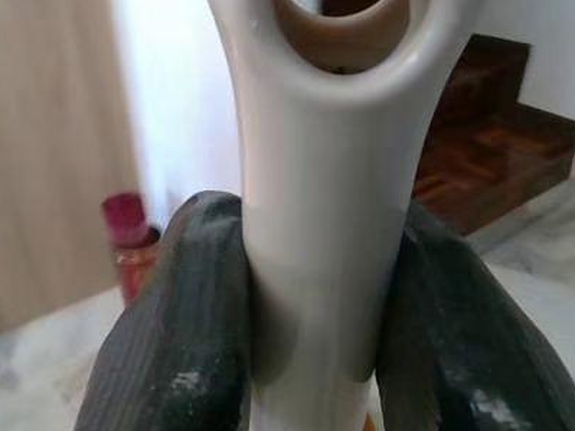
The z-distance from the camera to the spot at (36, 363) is 1090 millimetres.
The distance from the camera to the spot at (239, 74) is 62 millimetres.
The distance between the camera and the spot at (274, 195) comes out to 68 millimetres.
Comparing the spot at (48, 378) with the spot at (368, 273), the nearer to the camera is the spot at (368, 273).
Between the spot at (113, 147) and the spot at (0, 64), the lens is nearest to the spot at (0, 64).
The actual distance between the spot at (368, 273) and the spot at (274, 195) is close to 16 millimetres.
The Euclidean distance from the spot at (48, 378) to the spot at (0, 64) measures 559 millimetres.
